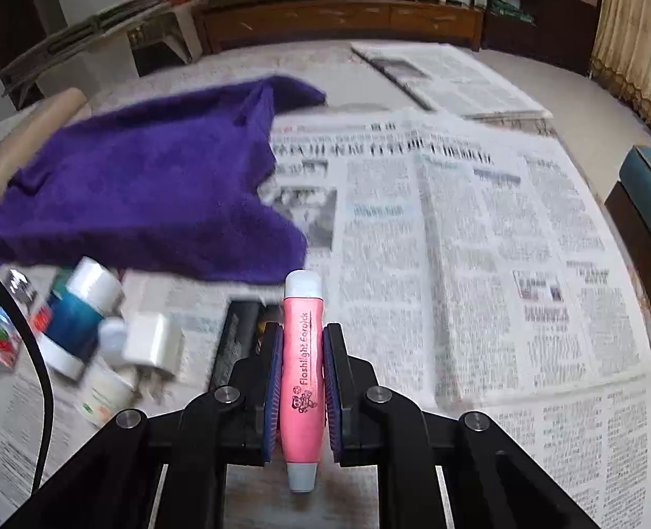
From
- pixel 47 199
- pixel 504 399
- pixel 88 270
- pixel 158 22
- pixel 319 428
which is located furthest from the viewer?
pixel 158 22

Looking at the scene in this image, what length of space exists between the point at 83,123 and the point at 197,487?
0.460 metres

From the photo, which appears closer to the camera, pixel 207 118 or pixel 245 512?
pixel 245 512

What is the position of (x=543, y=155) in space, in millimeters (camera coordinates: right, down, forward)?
(226, -108, 260)

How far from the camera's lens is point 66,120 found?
1.363 feet

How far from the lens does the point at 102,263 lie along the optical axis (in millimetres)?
199

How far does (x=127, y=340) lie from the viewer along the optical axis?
147mm

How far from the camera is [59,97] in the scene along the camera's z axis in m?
0.407

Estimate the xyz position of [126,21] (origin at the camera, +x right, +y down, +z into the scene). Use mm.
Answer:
(-861, -1080, 903)

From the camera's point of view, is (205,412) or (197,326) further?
(197,326)

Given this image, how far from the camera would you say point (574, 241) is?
198mm

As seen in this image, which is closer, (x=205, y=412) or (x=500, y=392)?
(x=205, y=412)

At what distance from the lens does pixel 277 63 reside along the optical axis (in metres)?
0.412

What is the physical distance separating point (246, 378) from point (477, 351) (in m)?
0.128

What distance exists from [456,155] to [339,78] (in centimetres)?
20.5

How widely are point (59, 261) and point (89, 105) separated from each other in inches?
18.03

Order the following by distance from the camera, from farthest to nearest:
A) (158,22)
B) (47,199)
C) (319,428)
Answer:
(158,22), (47,199), (319,428)

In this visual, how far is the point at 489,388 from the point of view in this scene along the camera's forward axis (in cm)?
14.4

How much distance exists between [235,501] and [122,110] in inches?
16.33

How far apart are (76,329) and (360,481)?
0.593 feet

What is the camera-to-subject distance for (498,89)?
0.340 m

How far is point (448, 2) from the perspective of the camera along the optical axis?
1.422 metres

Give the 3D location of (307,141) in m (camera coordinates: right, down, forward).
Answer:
(-0.015, -0.112, 0.278)
